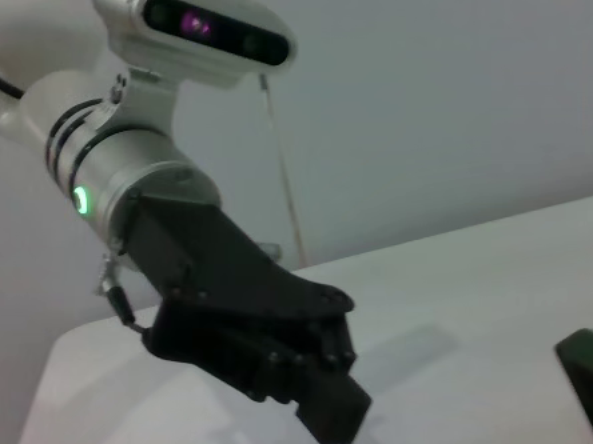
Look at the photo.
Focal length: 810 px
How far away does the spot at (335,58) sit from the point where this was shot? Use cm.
About 71.1 cm.
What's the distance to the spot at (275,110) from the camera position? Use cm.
About 71.3 cm.
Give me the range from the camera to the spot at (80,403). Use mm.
About 570 mm.
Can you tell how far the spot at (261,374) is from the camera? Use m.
About 0.326 m.
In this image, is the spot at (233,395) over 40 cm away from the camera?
Yes.
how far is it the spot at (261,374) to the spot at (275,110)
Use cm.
About 41.9 cm.
